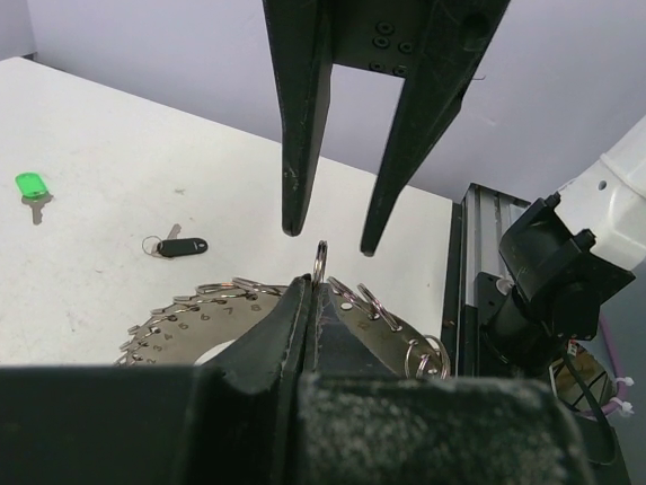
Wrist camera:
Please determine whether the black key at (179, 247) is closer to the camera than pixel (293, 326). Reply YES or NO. NO.
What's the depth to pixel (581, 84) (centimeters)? About 54.2 cm.
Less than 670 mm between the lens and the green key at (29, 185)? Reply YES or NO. YES.
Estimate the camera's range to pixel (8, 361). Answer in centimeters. About 31.6 cm.
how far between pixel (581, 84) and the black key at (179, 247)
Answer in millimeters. About 516 mm.
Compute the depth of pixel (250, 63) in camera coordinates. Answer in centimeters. About 64.4 cm.
